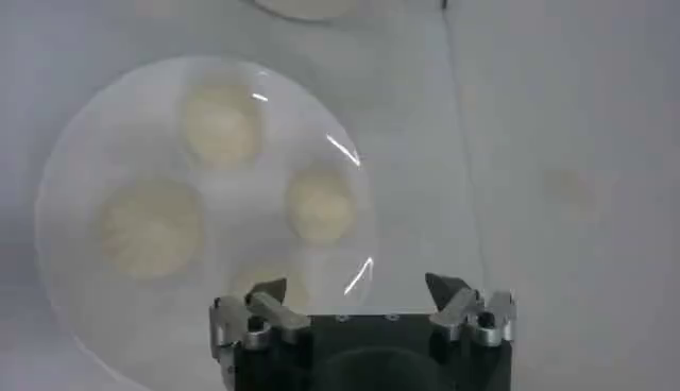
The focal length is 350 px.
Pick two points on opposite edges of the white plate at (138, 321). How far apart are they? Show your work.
Physical size ≈ 30.4 cm
Edges: (53, 303), (343, 131)
Apparent size = sqrt((343 - 53)^2 + (303 - 131)^2) = 337 px
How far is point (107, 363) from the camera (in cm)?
25.1
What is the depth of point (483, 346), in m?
0.12
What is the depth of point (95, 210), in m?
0.27
